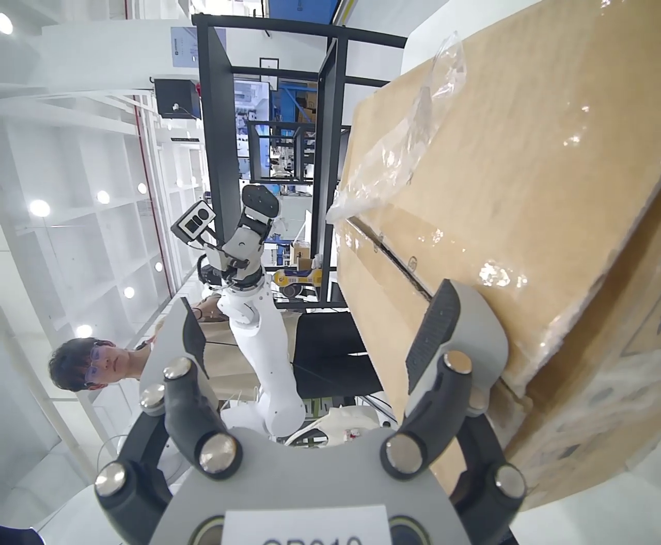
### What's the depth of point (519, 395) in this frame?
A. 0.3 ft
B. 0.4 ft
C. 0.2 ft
A. 0.3 ft

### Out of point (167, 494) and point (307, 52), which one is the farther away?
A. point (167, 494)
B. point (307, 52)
B. point (307, 52)

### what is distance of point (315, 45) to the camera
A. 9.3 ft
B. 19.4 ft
A. 9.3 ft

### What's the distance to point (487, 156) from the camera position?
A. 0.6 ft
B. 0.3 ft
B. 0.3 ft

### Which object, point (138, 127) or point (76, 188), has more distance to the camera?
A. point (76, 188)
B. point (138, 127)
B. point (138, 127)

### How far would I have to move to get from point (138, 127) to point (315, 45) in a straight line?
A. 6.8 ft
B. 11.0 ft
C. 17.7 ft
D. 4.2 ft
B. 11.0 ft

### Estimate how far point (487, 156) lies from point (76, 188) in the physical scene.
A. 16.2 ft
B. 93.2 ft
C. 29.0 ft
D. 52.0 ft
A. 16.2 ft

